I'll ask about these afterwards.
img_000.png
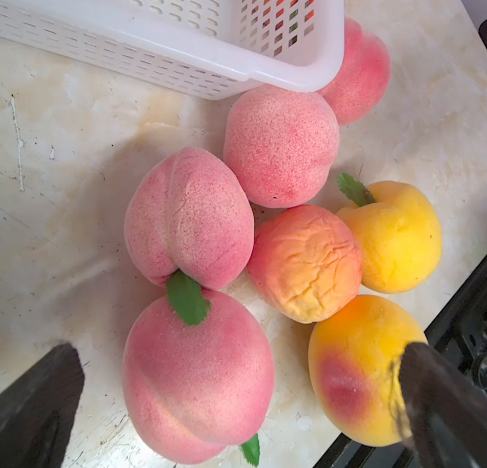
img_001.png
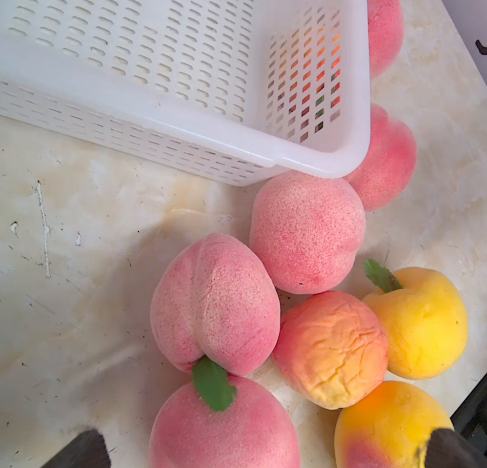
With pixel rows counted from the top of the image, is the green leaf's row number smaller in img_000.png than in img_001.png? Yes
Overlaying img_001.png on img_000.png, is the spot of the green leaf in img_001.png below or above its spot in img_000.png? Below
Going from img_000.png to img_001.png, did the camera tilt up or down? Up
